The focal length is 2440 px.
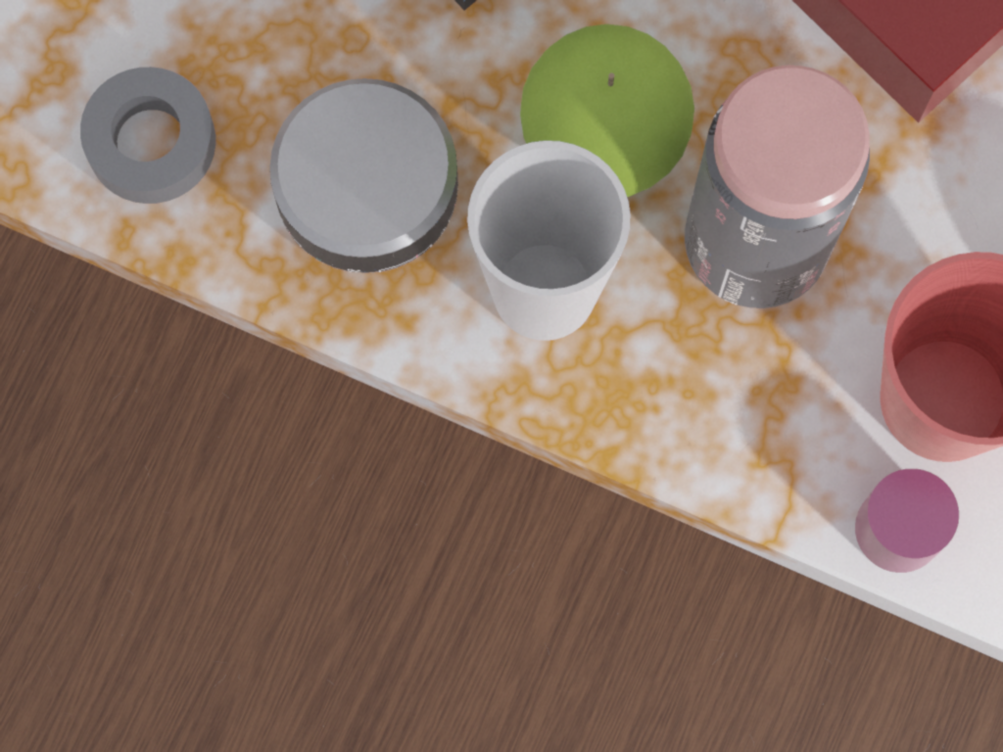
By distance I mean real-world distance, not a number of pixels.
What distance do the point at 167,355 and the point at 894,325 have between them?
2.844 feet

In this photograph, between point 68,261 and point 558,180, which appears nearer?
point 558,180

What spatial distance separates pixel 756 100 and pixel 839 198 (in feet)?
0.171

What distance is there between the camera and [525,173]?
1.048m

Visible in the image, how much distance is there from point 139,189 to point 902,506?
0.373 m

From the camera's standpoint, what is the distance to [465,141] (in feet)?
3.756

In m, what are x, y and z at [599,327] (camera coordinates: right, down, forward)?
(0.045, -0.022, 1.124)

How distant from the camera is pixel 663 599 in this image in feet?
5.754

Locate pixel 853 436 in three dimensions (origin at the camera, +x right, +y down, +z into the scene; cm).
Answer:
(16.0, 2.7, 111.1)

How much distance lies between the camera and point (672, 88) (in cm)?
108.4

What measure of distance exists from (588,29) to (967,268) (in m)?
0.201

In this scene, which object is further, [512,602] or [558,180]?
[512,602]

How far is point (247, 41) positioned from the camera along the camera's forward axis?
1157 millimetres

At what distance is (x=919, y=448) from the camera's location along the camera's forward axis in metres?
1.088

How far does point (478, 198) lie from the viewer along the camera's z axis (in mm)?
1022

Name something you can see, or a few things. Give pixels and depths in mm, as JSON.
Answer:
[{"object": "cup", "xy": [946, 359], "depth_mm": 1116}]

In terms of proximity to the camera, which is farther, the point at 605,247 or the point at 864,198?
the point at 864,198

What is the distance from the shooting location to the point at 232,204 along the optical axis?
44.78 inches
